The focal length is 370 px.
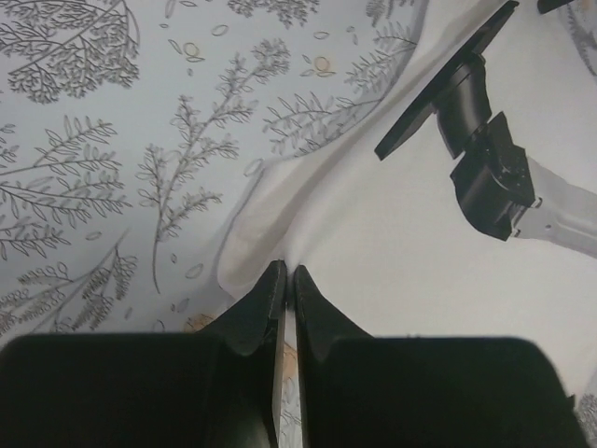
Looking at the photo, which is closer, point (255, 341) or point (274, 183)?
point (255, 341)

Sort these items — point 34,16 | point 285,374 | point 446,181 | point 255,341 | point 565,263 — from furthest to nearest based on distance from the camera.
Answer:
point 565,263
point 446,181
point 34,16
point 285,374
point 255,341

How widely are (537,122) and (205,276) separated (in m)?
0.227

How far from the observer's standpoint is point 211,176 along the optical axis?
0.550 feet

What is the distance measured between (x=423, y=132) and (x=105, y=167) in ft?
0.527

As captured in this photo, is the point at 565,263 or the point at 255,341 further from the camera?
the point at 565,263

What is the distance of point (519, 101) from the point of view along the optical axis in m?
0.225

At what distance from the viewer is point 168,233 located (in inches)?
6.39

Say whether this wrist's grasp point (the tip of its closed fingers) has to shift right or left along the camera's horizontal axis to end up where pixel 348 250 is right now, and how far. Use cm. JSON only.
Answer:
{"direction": "right", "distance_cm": 3.1}

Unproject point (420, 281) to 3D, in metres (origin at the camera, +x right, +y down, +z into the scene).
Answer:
(0.074, 0.031, 0.209)

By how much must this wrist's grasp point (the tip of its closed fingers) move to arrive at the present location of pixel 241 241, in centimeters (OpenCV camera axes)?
(-2.2, -1.1, 2.4)

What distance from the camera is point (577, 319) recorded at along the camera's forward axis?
26.5 cm

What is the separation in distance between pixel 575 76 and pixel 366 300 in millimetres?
217

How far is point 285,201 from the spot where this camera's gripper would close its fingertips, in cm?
4.3

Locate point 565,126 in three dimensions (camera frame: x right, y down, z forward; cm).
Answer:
(18.5, -6.8, 24.4)

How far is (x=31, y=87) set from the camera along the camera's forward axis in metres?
0.139

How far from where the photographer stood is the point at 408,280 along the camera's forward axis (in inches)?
8.11

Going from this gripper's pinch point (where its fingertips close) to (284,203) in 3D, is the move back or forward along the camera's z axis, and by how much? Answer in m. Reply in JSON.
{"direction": "forward", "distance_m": 0.029}

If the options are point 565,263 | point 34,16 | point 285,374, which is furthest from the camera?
point 565,263

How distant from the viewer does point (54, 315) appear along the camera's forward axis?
5.83 inches

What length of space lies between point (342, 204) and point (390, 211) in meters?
0.030

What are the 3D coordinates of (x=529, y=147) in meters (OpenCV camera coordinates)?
(0.151, -0.051, 0.229)

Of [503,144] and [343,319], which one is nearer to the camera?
[343,319]

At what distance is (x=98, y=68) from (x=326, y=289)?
0.142m

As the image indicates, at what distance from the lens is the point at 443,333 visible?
219 mm

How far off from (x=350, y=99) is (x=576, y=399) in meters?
0.287

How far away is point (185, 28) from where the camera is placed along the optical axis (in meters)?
0.159
